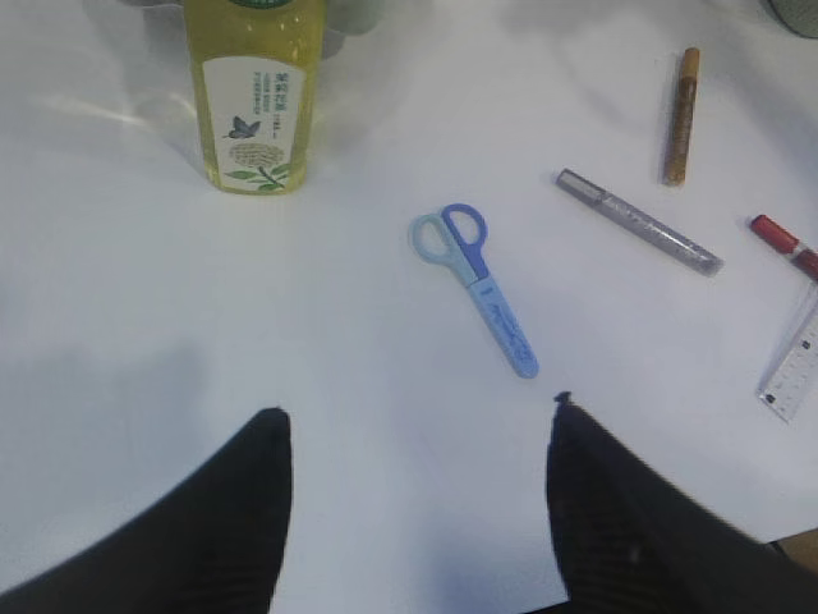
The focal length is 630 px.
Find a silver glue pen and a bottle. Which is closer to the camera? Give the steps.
Silver glue pen: at (632, 218), depth ≈ 43.8 cm
Bottle: at (253, 47), depth ≈ 26.8 cm
Compare the depths: 26.8 < 43.8
Answer: bottle
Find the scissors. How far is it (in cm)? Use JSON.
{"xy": [462, 256], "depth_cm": 40.2}
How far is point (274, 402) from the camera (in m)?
0.35
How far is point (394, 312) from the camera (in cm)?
38.5
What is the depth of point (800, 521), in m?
0.40
